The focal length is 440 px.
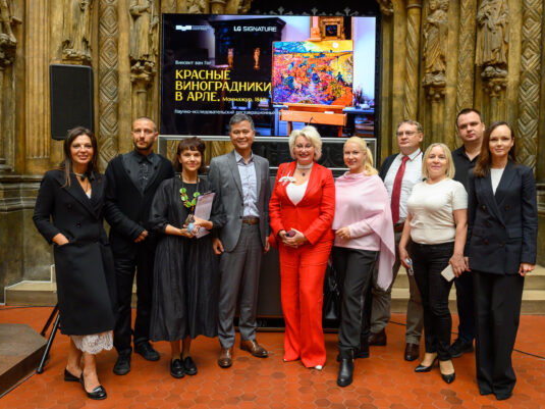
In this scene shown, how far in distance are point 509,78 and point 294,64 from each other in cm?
313

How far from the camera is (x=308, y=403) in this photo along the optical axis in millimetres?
3052

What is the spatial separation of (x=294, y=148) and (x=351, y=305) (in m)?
1.33

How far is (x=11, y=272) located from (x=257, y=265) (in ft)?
11.8

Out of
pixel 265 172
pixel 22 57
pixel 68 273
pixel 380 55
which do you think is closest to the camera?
pixel 68 273

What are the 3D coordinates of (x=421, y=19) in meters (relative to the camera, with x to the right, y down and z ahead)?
(2.31, -2.86, 6.82)

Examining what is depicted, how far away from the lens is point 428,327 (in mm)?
3510

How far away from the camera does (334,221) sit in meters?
3.56

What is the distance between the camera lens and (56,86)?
3.82 meters

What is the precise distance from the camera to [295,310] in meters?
3.70

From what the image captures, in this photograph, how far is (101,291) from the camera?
311 centimetres

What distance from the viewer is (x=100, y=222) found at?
3.25 m

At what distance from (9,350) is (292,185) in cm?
265

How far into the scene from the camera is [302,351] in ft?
12.0

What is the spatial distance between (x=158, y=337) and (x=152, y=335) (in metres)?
0.05

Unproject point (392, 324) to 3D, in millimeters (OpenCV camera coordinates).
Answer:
(1300, 1299, 4748)

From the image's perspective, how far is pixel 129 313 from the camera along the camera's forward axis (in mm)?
3615

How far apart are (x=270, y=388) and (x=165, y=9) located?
5687 mm

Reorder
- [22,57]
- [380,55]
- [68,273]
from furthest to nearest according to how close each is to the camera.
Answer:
1. [380,55]
2. [22,57]
3. [68,273]

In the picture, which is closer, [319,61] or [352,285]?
[352,285]

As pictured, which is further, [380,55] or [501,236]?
[380,55]

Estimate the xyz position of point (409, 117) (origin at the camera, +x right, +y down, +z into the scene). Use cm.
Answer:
(213, -135, 684)

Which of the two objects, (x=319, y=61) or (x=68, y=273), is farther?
(x=319, y=61)
